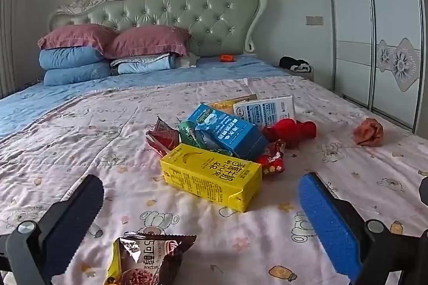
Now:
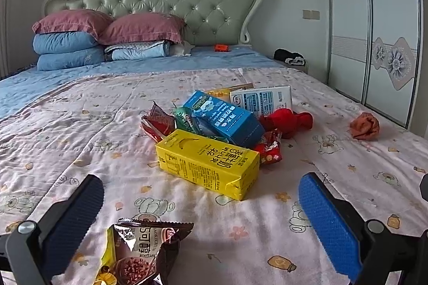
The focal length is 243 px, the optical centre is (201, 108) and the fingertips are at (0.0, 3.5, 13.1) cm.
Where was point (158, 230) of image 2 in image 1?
[161, 243]
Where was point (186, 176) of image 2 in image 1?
[190, 190]
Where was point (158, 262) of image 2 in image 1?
[161, 273]
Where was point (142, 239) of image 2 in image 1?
[147, 251]
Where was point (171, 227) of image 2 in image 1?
[174, 240]
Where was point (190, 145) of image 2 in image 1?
[194, 159]
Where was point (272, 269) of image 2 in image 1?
[273, 278]
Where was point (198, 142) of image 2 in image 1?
[201, 156]
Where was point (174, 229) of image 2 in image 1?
[177, 242]
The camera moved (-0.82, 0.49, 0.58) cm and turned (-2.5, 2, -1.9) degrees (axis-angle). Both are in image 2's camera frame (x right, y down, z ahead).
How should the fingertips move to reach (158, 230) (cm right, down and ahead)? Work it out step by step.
Same point in image 1: (161, 243)
Lens distortion: too large to triangulate
Depth by eye ≈ 18.3 cm
Right of the camera ≈ -3.6 cm
Down from the camera ≈ 10.2 cm
Offset = (right, down, depth) - fingertips = (-3.6, 10.2, 18.3) - (0.0, 3.5, 13.1) = (-3.6, 6.7, 5.2) cm
Is that point where the fingertips would close? no
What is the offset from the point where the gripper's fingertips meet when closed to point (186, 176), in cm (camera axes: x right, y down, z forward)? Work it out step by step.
Same point in image 1: (190, 190)
Lens distortion: small
Without the rotation = (190, 190) rotated by (2.5, -2, 1.9) degrees = (179, 178)
Parallax in x = 179 - 186 = -7 px, too small to triangulate
Depth by eye ≈ 28.5 cm
Right of the camera ≈ -1.8 cm
Down from the camera ≈ 8.2 cm
Offset = (right, down, depth) - fingertips = (-1.8, 8.2, 28.5) - (0.0, 3.5, 13.1) = (-1.8, 4.7, 15.4) cm
Is that point where the fingertips would close? no
